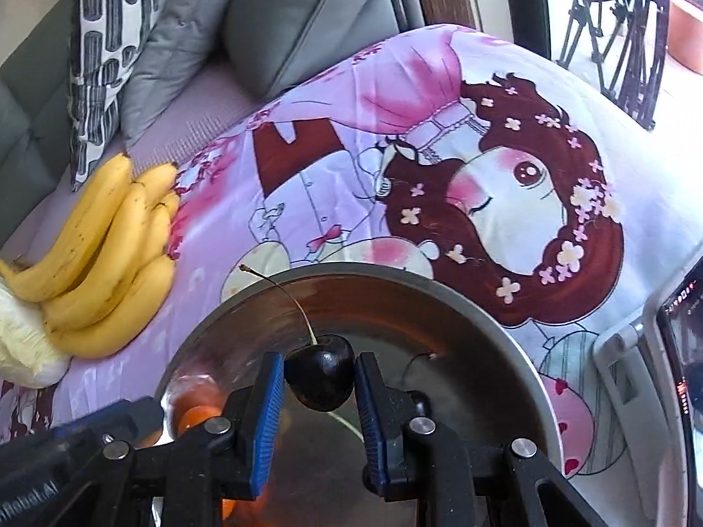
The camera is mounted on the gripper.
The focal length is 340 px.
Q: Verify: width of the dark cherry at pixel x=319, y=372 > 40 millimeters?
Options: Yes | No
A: No
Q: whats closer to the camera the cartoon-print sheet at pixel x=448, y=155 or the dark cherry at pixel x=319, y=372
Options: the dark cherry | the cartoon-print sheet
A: the dark cherry
